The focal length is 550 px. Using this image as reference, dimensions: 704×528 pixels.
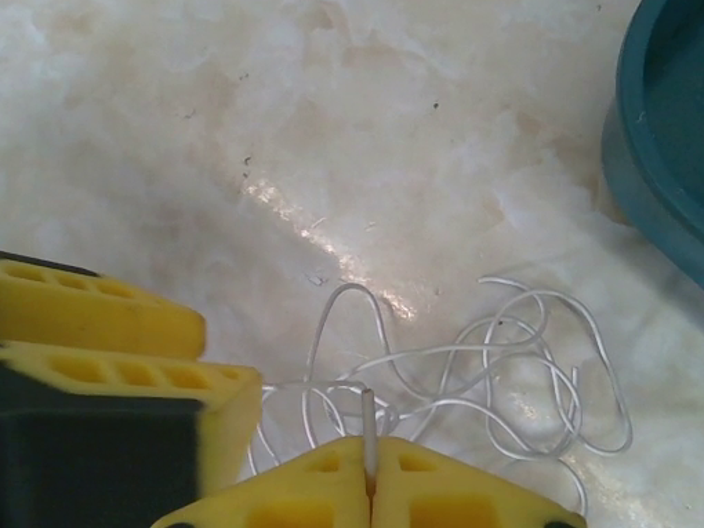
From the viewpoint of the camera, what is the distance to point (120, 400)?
9.8 centimetres

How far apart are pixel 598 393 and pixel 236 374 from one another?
0.434 feet

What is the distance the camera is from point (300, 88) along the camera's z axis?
22.5 cm

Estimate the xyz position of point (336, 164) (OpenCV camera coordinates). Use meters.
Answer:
(-0.006, -0.040, 0.219)

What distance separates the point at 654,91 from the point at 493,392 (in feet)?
0.411

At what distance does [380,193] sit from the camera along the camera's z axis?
214mm

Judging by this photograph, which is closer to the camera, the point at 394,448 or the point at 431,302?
the point at 394,448

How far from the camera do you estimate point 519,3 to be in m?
0.214

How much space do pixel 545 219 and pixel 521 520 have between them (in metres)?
0.156

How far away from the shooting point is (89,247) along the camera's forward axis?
0.232 m

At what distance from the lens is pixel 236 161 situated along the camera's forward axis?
22.6 centimetres

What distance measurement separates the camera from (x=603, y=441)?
0.191 m

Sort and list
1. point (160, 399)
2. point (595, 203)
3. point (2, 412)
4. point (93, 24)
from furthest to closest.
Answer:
point (93, 24) → point (595, 203) → point (160, 399) → point (2, 412)

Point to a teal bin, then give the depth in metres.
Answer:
(693,159), 0.193 metres

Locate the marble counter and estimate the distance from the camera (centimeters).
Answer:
(198, 90), 23.2 centimeters

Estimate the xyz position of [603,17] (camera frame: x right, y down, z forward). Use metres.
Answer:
(0.098, -0.096, 0.207)

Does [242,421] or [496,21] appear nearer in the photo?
[242,421]

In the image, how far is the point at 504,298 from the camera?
0.202m

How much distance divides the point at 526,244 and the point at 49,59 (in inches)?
8.85

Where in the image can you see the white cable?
[500, 381]
